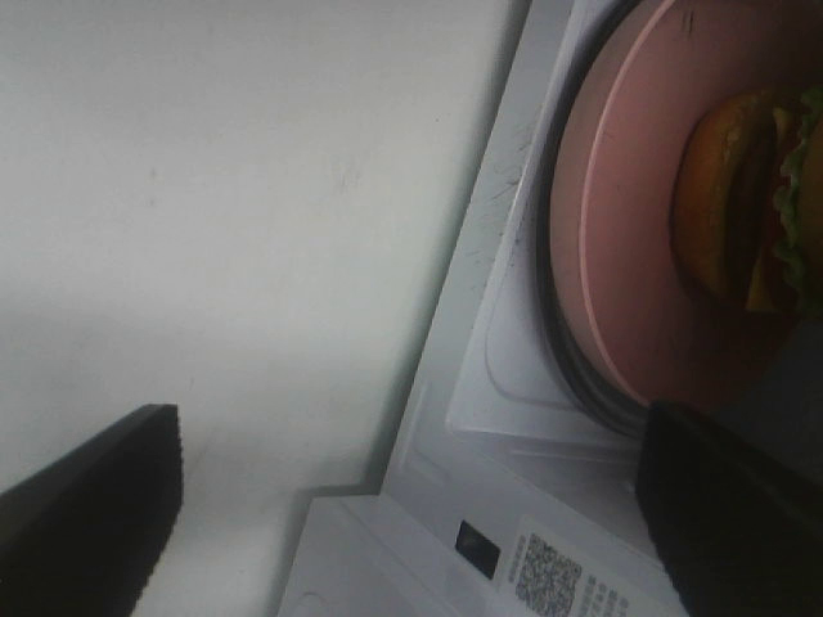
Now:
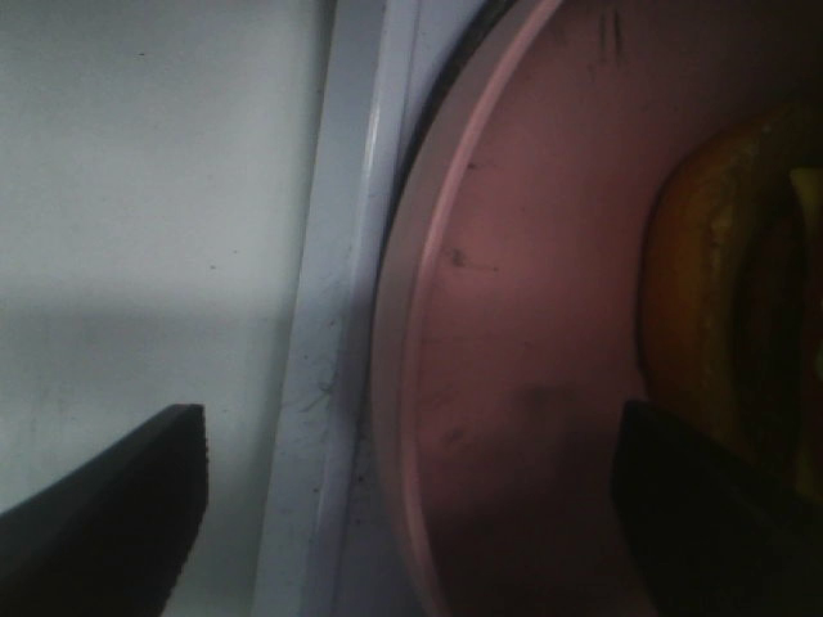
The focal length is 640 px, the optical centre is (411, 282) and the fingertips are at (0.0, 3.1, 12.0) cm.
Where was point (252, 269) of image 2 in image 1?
[456, 127]
